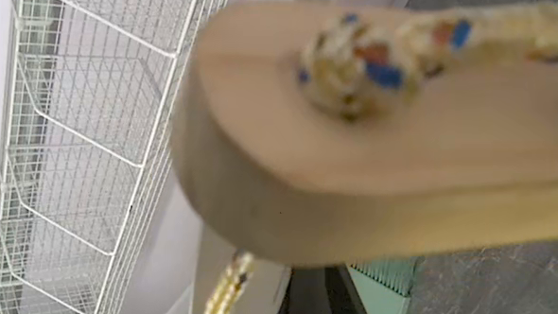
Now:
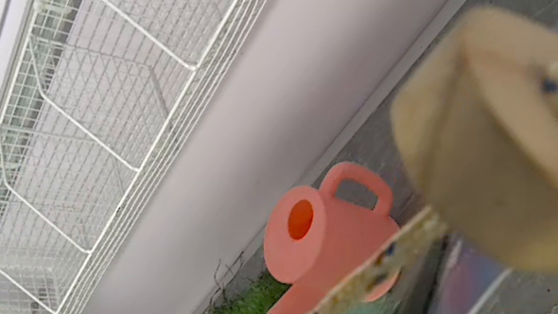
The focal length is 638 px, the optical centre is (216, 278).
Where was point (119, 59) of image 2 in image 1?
[110, 58]
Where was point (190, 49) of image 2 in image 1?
[169, 36]
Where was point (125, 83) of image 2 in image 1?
[121, 80]
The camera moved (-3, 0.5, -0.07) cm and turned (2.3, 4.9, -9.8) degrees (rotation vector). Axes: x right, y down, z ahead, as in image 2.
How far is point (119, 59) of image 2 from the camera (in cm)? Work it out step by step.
Same point in image 1: (110, 58)
Lens distortion: small, but non-square pixels can throw off triangulation
Estimated depth ≈ 64.4 cm
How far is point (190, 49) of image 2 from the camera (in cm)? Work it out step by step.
Same point in image 1: (169, 36)
Lens distortion: small, but non-square pixels can throw off triangulation
Estimated depth ≈ 65.3 cm
